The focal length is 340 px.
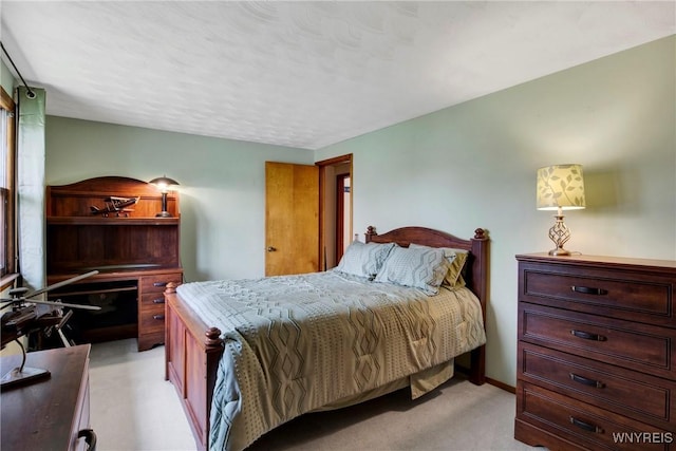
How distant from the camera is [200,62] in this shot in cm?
229

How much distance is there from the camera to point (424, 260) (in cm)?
281

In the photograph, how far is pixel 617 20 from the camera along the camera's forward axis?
1782 millimetres

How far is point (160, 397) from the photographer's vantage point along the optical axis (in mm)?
2520

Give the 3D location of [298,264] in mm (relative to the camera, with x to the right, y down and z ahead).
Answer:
(-572, 564, 4891)

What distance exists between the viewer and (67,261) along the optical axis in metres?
3.56

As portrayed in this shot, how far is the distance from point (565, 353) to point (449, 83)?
6.48 feet

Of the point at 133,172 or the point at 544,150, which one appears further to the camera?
the point at 133,172

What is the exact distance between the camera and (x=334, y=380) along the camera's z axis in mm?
1930

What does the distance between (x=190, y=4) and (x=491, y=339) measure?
3054 mm

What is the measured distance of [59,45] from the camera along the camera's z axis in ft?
6.83

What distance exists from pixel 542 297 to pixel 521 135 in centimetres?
130

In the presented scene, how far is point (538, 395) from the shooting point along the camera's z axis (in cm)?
197

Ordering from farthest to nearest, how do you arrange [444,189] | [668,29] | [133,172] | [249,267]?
[249,267] > [133,172] > [444,189] > [668,29]

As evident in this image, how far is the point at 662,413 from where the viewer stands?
1.54 meters

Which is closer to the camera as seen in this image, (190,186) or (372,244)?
(372,244)

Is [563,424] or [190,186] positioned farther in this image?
[190,186]

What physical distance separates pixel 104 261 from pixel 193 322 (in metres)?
2.40

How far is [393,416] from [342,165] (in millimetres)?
3893

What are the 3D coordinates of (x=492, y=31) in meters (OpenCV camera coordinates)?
(0.86, -1.08, 1.88)

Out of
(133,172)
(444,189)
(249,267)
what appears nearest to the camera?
(444,189)

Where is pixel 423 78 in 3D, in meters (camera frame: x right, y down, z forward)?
(0.63, -1.09, 2.51)

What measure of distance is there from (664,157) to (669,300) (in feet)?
3.00
